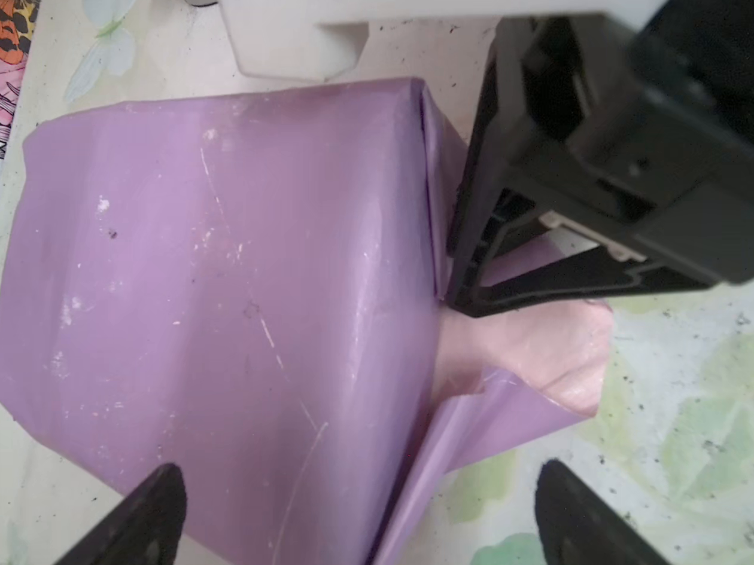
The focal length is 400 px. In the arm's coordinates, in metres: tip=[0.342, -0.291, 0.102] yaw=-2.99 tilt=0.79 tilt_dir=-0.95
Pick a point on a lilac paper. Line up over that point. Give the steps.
Lilac paper: pixel (215, 327)
Going straight down, the gripper lands at: (386, 473)
Error right in the image ≈ -0.054 m
Error up in the image ≈ 0.038 m
Image right, in the arm's axes = (cos(yaw), sin(yaw)) = (cos(-2.99), sin(-2.99)) = (-0.989, -0.151)
Image up, in the arm's axes = (-sin(yaw), cos(yaw)) = (0.151, -0.989)
Move = error right * image right + error up * image up = -0.054 * (-0.989, -0.151) + 0.038 * (0.151, -0.989) = (0.059, -0.029) m
Target = tip + move = (0.342, -0.291) + (0.059, -0.029) = (0.401, -0.320) m
Distance to move = sqrt(0.059^2 + (-0.029)^2) = 0.066 m
Lined up before moving (within 0.02 m)? 0.066 >= 0.02, so no
